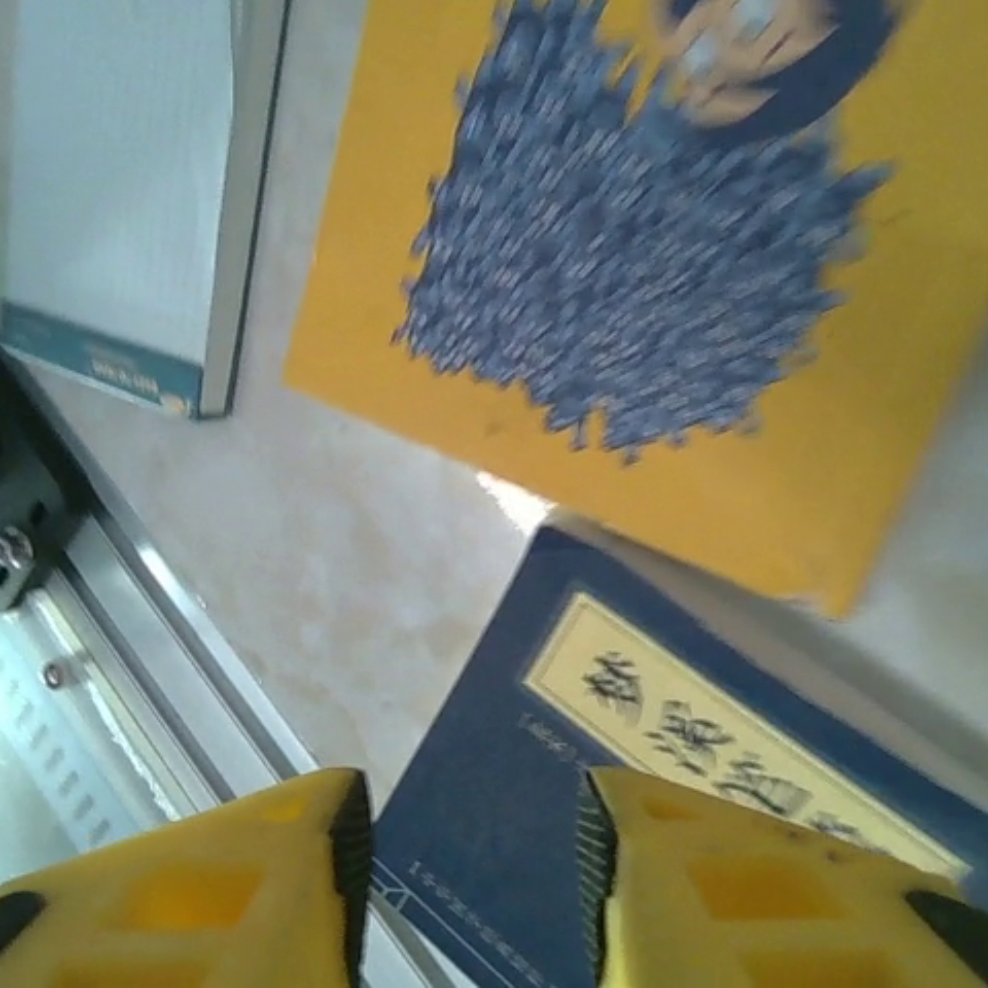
Question: Find the depth of the cream label located at (719, 721).
Answer: around 17.3 cm

Question: how much do we shift the wrist sideways to center the fingers on the cream label located at (719, 721)
Answer: right: 5.3 cm

